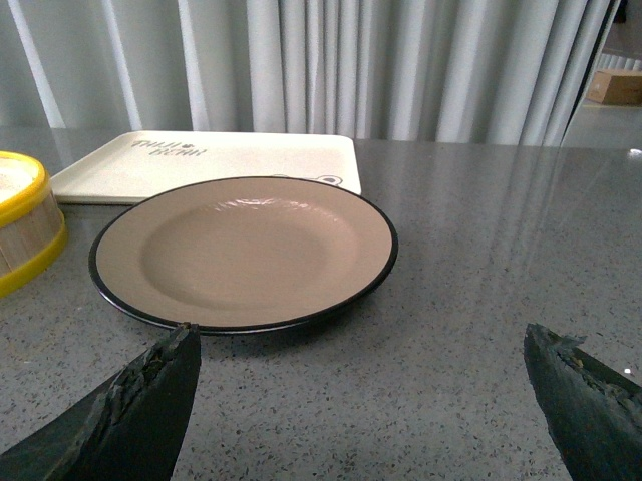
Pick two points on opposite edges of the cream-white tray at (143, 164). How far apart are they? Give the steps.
Physical span ≈ 40.2 cm
Opposite edges: (64, 170), (354, 158)
Span in pixels = sqrt((354 - 64)^2 + (170 - 158)^2) = 290 px
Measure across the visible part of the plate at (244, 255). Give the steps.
Physical span ≈ 21.3 cm
Opposite edges: (90, 255), (395, 255)
Span in pixels = 395 - 90 = 305 px
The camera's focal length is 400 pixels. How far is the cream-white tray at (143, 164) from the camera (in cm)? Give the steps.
Distance from the camera = focal length * physical span / span in pixels = 400 * 40.2 / 290 = 55.4 cm
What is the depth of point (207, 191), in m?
0.384
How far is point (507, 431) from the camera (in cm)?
22.0
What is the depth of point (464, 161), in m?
0.629
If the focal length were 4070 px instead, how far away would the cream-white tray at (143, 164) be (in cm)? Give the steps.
Distance from the camera = focal length * physical span / span in pixels = 4070 * 40.2 / 290 = 564.2 cm
